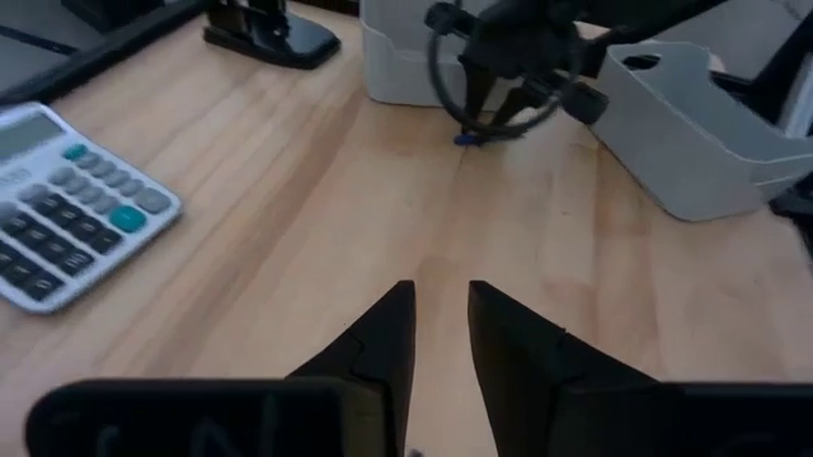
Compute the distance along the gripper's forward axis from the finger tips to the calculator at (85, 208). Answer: 18.7 centimeters
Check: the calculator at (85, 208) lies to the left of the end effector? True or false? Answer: true
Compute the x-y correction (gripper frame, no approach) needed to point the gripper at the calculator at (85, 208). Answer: left: 24.7 centimeters / down: 3.0 centimeters
